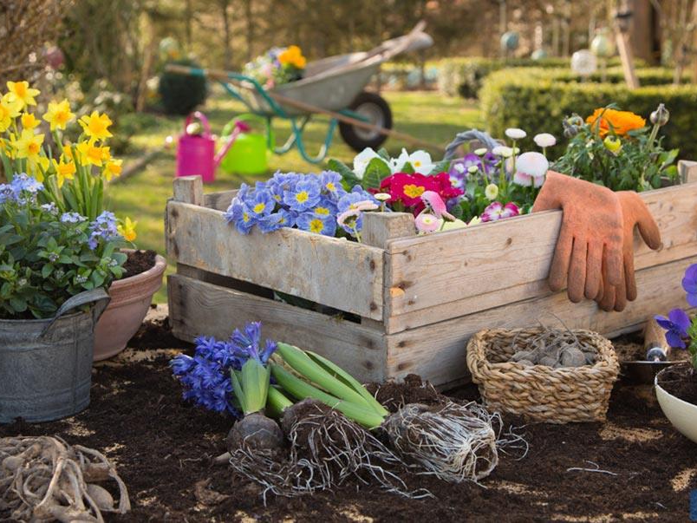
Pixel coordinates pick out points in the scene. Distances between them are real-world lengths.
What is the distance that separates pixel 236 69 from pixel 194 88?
6.13 meters

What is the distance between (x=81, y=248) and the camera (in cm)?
277

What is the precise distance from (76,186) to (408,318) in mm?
1167

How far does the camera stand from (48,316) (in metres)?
2.72

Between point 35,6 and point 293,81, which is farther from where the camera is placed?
point 293,81

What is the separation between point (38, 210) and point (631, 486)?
1.78m

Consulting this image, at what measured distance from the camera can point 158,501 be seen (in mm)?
2233

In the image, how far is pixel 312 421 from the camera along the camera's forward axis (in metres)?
2.34

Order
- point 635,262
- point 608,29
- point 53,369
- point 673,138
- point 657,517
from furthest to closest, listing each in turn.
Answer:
point 608,29 > point 673,138 > point 635,262 > point 53,369 > point 657,517

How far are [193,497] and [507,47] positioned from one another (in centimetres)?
1170

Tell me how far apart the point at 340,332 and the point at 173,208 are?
2.83 feet

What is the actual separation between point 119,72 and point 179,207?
869 centimetres

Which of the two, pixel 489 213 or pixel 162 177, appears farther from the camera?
pixel 162 177

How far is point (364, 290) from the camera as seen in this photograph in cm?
276

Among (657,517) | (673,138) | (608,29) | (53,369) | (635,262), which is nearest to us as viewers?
(657,517)

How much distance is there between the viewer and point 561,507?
2.19 m

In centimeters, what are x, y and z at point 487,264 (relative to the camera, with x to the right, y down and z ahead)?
(42, 1, 293)

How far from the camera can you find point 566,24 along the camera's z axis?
15.4m

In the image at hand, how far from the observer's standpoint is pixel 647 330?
334 centimetres

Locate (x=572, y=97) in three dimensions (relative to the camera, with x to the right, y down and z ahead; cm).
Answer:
(184, -135, 802)

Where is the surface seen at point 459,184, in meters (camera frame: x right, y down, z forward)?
(0.39, -0.27, 3.46)

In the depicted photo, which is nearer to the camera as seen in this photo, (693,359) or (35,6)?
(693,359)

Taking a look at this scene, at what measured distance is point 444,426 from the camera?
235 centimetres
